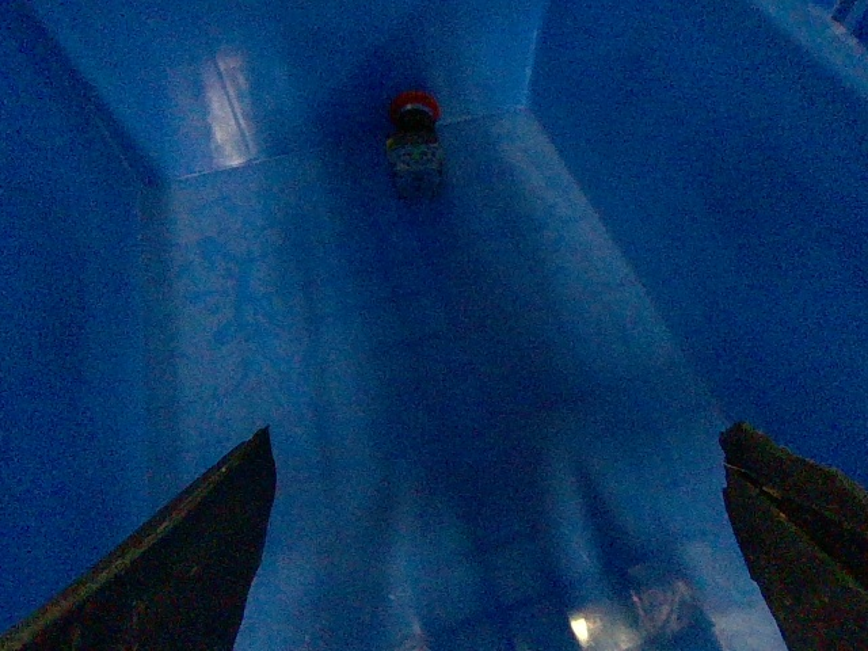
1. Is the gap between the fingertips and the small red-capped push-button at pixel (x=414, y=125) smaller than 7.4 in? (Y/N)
N
